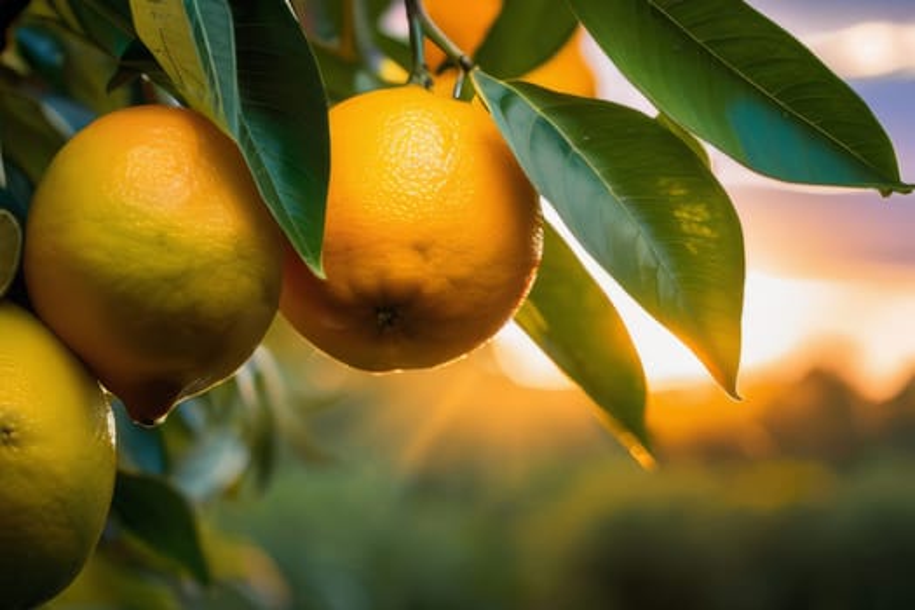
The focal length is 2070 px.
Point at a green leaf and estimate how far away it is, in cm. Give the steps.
Pixel: (635, 210)
Edge pixels: (478, 70), (739, 352)
Apparent size = √((739 - 478)² + (352 - 70)²) = 384 px
True size ≈ 11.1 cm
Depth = focal length · true size / apparent size = 2070 · 11.1 / 384 = 59.8 cm
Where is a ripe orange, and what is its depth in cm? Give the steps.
Pixel: (154, 257)
Edge pixels: (129, 110), (178, 399)
Apparent size = √((178 - 129)² + (399 - 110)²) = 293 px
True size ≈ 8.0 cm
Depth = focal length · true size / apparent size = 2070 · 8.0 / 293 = 56.5 cm
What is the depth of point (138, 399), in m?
0.576
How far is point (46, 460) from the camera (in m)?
0.557
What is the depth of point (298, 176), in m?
0.555
